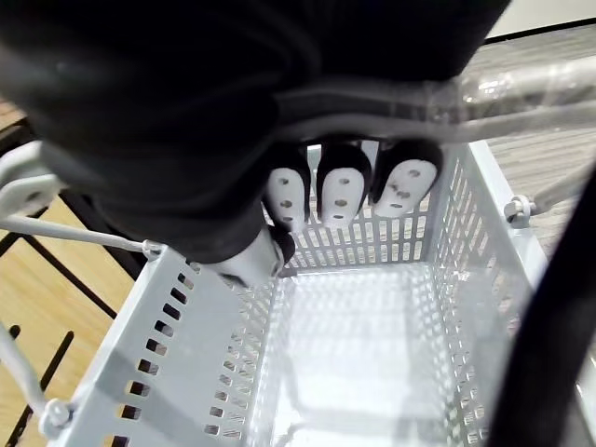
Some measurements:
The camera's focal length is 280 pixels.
more remote of the spot at pixel (x=488, y=114) and the spot at pixel (x=331, y=433) - The spot at pixel (x=331, y=433).
camera depth of the spot at pixel (x=388, y=120) - 68 mm.
relative depth the spot at pixel (x=410, y=141) wrt the spot at pixel (x=47, y=133) - 24 mm.
